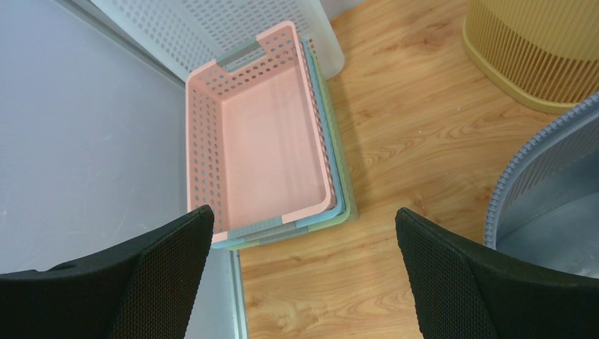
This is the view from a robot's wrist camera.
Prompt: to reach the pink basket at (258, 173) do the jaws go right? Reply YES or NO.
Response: NO

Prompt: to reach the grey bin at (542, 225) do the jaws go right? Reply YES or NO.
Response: YES

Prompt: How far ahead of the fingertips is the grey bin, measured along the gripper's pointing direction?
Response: 0.113 metres

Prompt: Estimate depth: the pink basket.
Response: 0.495 metres

